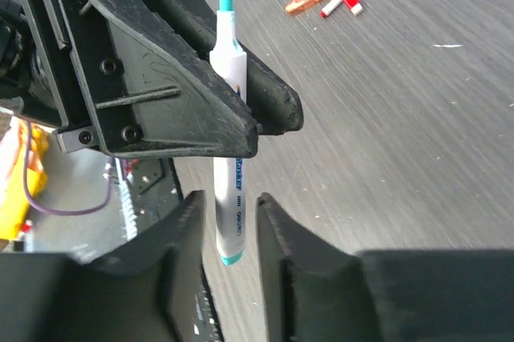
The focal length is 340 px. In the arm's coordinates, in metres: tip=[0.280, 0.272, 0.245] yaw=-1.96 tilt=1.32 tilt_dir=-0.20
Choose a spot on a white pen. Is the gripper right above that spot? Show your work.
White pen: at (226, 55)
Spot straight below the gripper: (375, 248)
Gap right in the image ≈ 0.031 m (as if seen from straight overhead; perspective puts the point's pixel left of the landing spot)
Gap up in the image ≈ 0.035 m
Image right, in the arm's axes = (cos(yaw), sin(yaw)) = (cos(-1.96), sin(-1.96)) = (-0.379, -0.925)
Image up, in the arm's axes = (-sin(yaw), cos(yaw)) = (0.925, -0.379)
Move = gap right × image right + gap up × image up = 0.031 × (-0.379, -0.925) + 0.035 × (0.925, -0.379) = (0.021, -0.042) m
New position = tip + move = (0.280, 0.272) + (0.021, -0.042) = (0.301, 0.230) m
Distance to move = √(0.021² + (-0.042)²) = 0.047 m
Lined up (within 0.02 m)? 0.047 ≥ 0.02, so no
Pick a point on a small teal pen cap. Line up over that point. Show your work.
Small teal pen cap: at (226, 4)
Spot straight below the gripper: (375, 248)
Gap right in the image ≈ 0.036 m (as if seen from straight overhead; perspective puts the point's pixel left of the landing spot)
Gap up in the image ≈ 0.048 m
Image right, in the arm's axes = (cos(yaw), sin(yaw)) = (cos(-1.96), sin(-1.96)) = (-0.379, -0.925)
Image up, in the arm's axes = (-sin(yaw), cos(yaw)) = (0.925, -0.379)
Move = gap right × image right + gap up × image up = 0.036 × (-0.379, -0.925) + 0.048 × (0.925, -0.379) = (0.031, -0.051) m
New position = tip + move = (0.280, 0.272) + (0.031, -0.051) = (0.311, 0.221) m
Distance to move = √(0.031² + (-0.051)²) = 0.060 m
Lined up before moving (within 0.02 m)? 0.060 ≥ 0.02, so no
